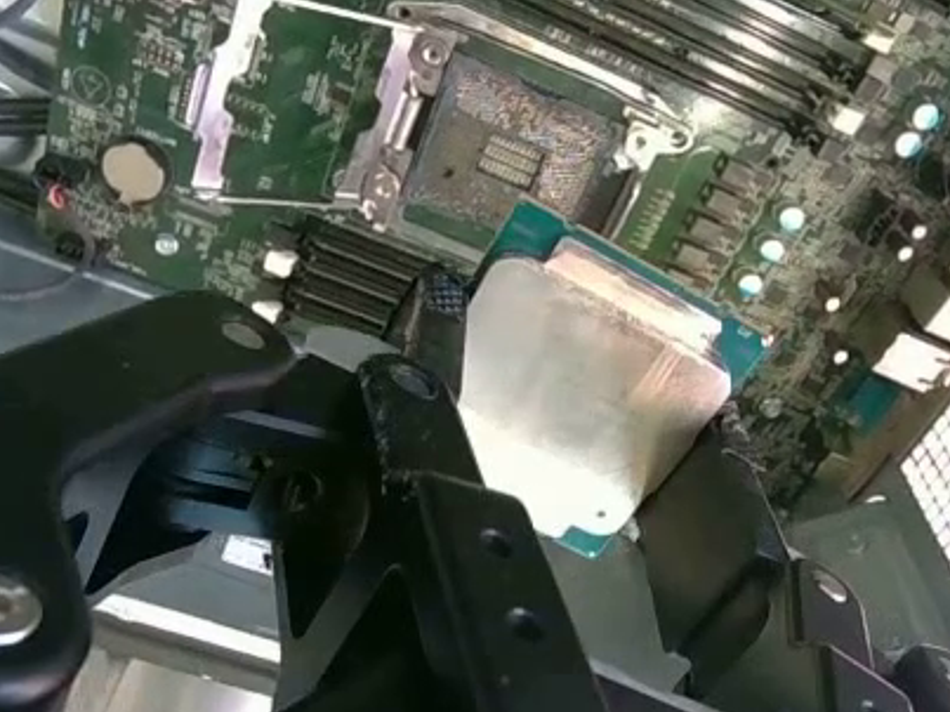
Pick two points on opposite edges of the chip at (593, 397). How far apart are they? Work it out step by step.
Physical size ≈ 4.2 cm
Endpoints: (465, 317), (683, 453)
Size in the image = √((683 − 465)² + (453 − 317)²) = 257 px
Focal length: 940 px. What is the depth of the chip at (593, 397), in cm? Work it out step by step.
Distance = focal length × physical size / size in the image = 940 × 4.2 / 257 = 15.4 cm
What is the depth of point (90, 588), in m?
0.093
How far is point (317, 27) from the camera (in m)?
0.283
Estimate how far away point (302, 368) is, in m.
0.113
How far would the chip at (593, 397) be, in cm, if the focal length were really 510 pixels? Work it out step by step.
Distance = focal length × physical size / size in the image = 510 × 4.2 / 257 = 8.3 cm
